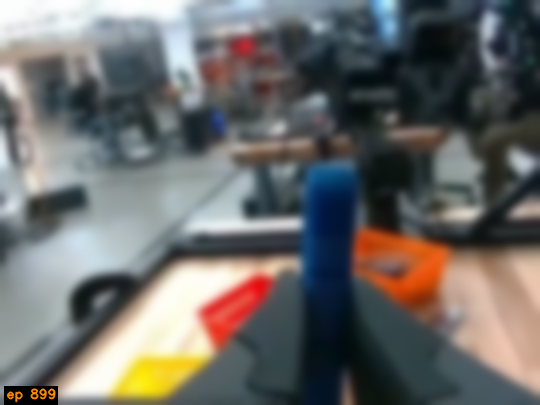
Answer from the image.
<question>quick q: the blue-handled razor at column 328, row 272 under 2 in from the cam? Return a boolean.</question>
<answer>False</answer>
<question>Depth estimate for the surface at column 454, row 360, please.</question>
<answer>2.6 in.</answer>
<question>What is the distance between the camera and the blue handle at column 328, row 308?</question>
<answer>3.8 in.</answer>
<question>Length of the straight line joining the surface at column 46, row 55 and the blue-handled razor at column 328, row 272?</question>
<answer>227.8 in.</answer>
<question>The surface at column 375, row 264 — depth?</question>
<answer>27.8 in.</answer>
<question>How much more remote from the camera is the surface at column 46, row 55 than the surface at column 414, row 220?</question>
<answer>168.3 in.</answer>
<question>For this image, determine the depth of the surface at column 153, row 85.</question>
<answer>204.3 in.</answer>
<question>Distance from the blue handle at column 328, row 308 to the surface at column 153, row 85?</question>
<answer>211.8 in.</answer>
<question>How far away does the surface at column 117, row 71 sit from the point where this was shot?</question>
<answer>202.6 in.</answer>
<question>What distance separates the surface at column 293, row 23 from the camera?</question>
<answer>205.5 in.</answer>
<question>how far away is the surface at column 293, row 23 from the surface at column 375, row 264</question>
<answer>193.8 in.</answer>
